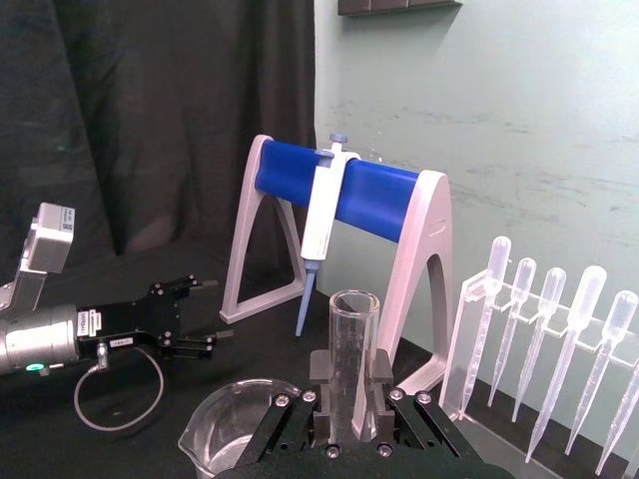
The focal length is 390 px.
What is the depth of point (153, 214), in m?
0.823
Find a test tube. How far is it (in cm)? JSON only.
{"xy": [353, 319], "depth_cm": 13.9}
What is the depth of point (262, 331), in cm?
59.1
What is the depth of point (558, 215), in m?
0.649
